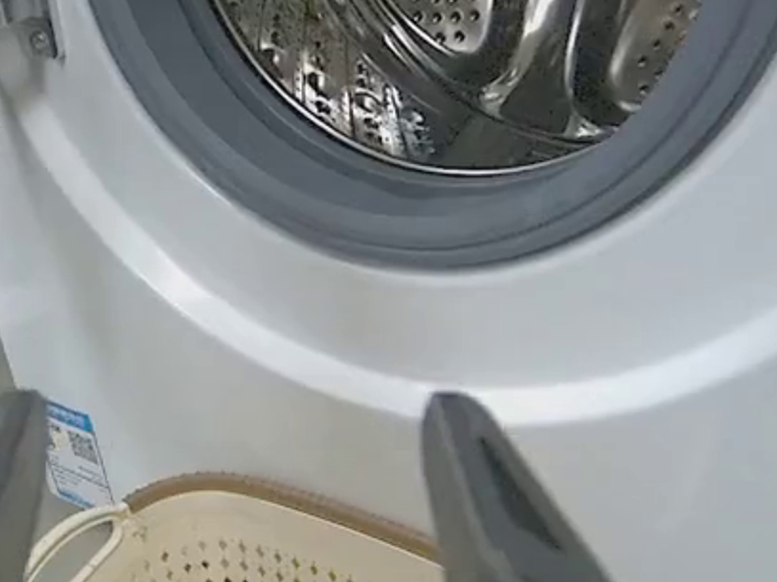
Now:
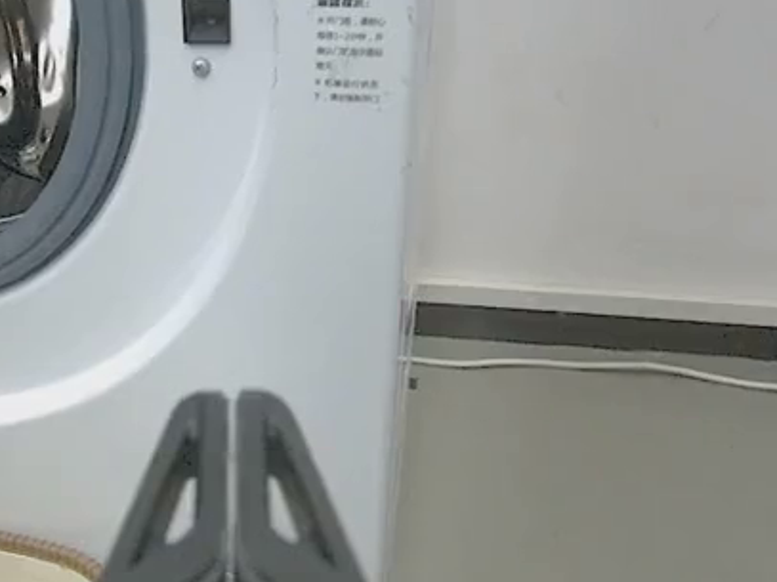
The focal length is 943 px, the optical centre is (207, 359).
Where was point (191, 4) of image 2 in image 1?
out of view
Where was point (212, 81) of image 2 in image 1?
out of view
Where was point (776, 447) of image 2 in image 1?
out of view
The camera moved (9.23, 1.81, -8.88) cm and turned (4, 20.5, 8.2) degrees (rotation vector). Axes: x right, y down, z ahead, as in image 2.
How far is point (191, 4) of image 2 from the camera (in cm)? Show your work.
In image 1: out of view, so can't triangulate
Depth by eye ~ 43.0 cm
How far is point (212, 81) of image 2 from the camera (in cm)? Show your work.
In image 1: out of view, so can't triangulate
Depth by eye ~ 44.7 cm
